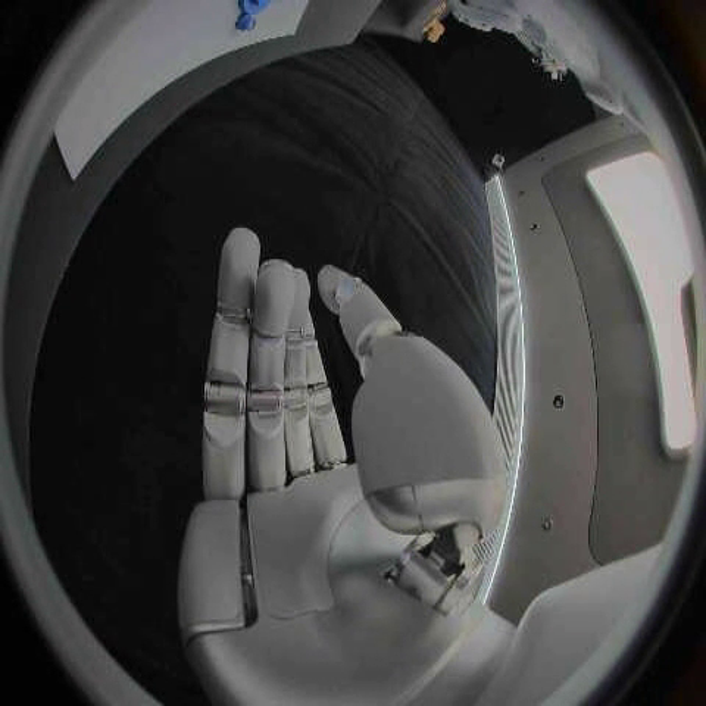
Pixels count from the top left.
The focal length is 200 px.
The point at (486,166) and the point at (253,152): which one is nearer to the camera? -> The point at (253,152)
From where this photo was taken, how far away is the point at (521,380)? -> 46.9 inches
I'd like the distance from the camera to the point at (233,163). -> 20.2 inches
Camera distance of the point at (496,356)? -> 56.7 inches
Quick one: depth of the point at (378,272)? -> 32.4 inches
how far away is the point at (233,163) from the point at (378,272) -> 26.5 inches
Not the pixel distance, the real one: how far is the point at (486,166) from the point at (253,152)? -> 122.2 inches
